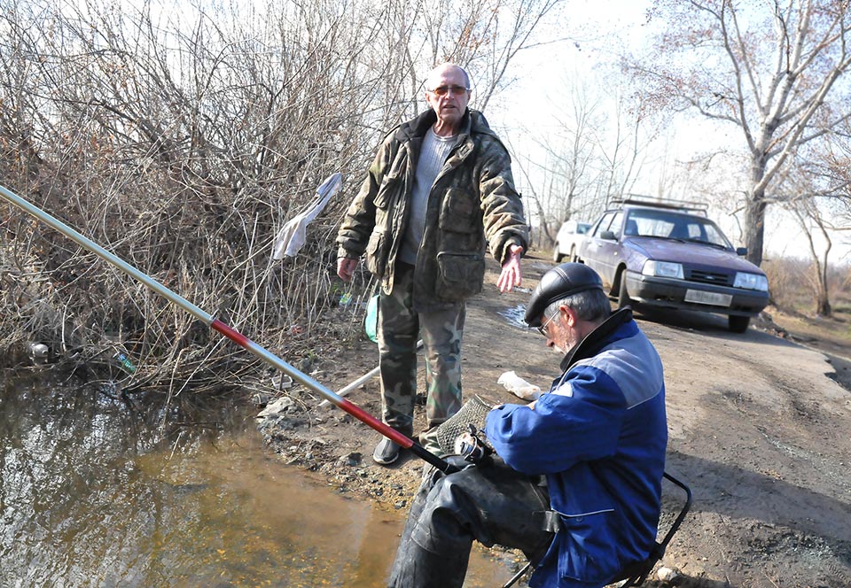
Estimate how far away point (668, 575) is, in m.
2.818
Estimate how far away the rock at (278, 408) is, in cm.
439.5
